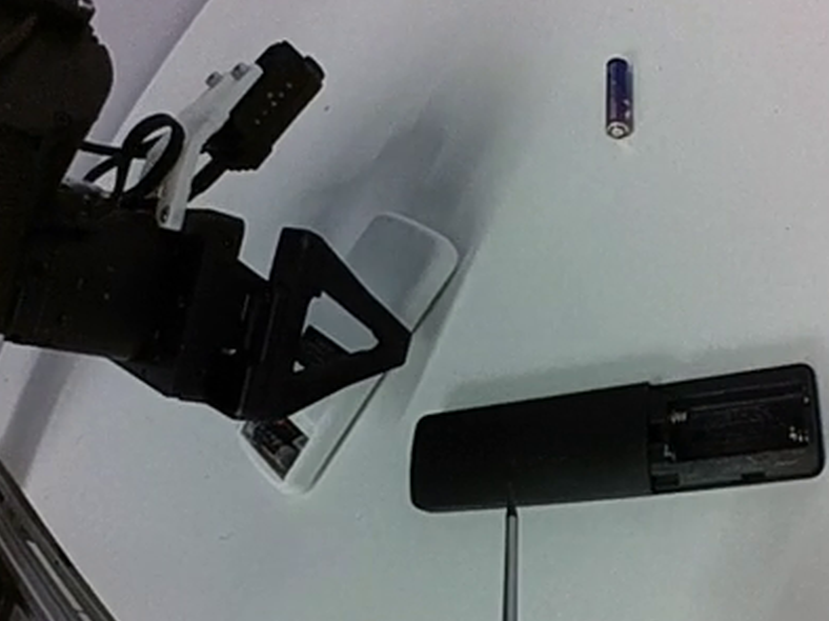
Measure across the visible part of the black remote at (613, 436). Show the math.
Real span ≈ 3.8 cm
Edge pixels: (608, 388), (621, 496)
Span in the image = √((621 − 608)² + (496 − 388)²) = 109 px
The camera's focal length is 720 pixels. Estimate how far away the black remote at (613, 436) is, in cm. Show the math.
Distance = focal length × real span / span in the image = 720 × 3.8 / 109 = 25.1 cm
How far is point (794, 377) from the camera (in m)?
0.220
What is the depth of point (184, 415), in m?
0.382
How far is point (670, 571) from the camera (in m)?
0.228
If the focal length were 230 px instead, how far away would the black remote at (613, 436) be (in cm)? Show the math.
Distance = focal length × real span / span in the image = 230 × 3.8 / 109 = 8.0 cm
